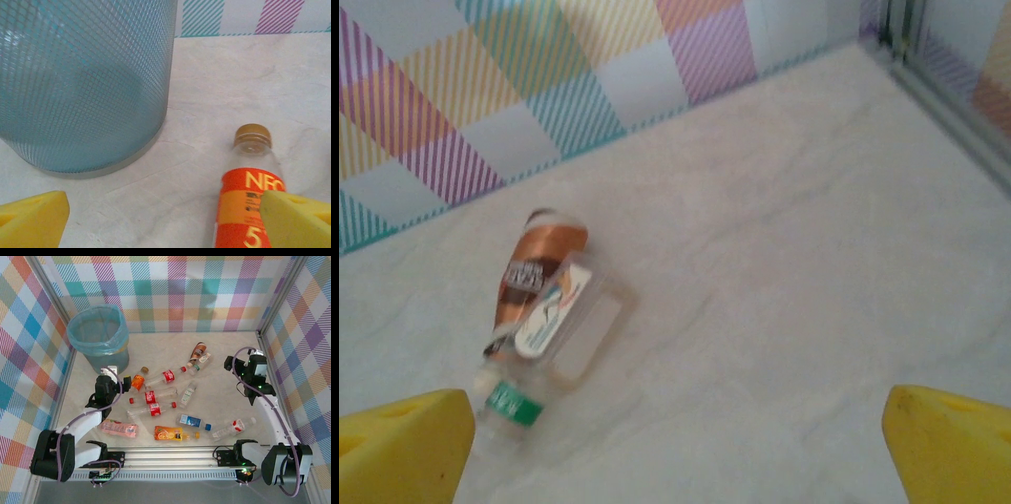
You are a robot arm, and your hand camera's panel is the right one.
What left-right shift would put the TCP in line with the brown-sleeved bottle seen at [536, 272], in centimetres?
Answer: Left 11.5cm.
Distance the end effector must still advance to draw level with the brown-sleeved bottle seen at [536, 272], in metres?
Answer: 0.237m.
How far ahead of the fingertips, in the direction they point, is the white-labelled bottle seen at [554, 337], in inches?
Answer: 6.9in.
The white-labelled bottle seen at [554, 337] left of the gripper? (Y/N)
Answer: Y.
